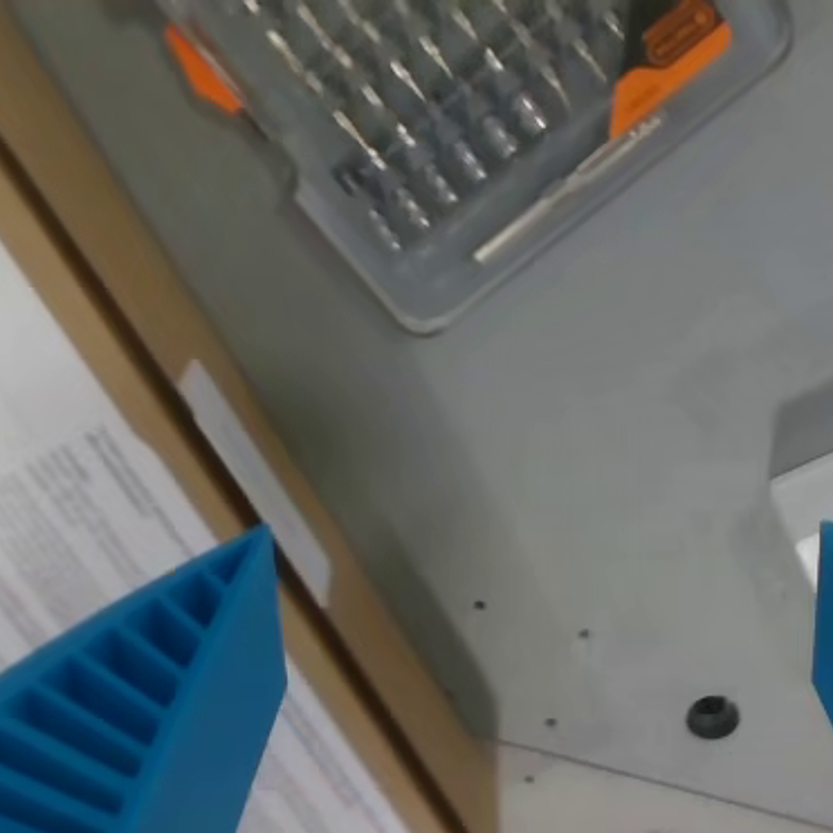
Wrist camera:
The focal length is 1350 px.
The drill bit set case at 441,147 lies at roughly 14 inches from the camera.
